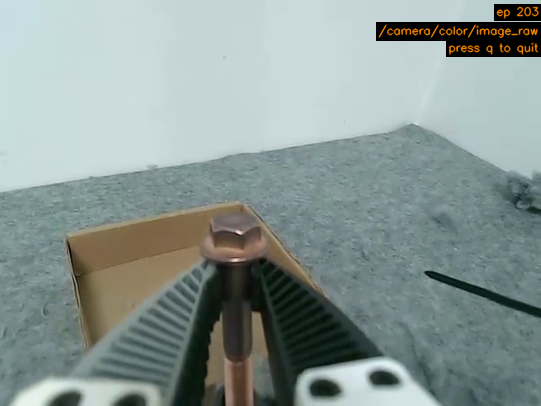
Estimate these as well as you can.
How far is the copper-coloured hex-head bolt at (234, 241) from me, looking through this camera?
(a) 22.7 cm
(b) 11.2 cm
(b)
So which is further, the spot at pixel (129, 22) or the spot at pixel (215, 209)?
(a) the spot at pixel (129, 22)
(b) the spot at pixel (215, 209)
(a)
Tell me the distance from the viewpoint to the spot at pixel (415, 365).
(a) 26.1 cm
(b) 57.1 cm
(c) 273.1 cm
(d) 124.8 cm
(a)
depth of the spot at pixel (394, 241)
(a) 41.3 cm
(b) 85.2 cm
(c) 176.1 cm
(a)
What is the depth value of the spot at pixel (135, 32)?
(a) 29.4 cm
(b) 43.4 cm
(b)
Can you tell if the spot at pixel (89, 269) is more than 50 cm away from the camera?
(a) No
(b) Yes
(a)
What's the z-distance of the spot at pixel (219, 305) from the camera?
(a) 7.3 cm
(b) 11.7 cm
(b)
